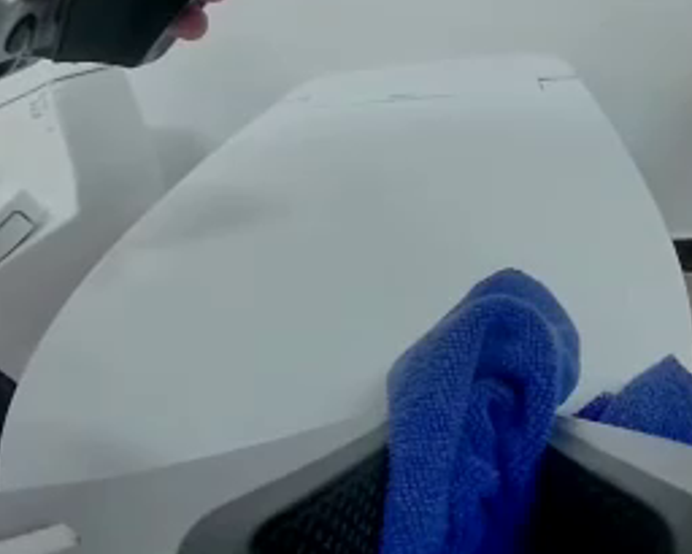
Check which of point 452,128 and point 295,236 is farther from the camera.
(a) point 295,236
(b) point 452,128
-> b
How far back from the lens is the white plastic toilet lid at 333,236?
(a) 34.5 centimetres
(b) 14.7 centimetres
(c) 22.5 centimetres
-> c
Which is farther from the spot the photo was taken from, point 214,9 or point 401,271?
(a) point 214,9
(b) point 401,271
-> a
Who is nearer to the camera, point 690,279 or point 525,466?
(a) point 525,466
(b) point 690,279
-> a
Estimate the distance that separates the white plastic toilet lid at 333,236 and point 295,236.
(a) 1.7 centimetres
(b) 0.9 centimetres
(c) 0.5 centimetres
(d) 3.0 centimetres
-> d
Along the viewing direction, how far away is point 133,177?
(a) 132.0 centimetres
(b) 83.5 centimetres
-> b
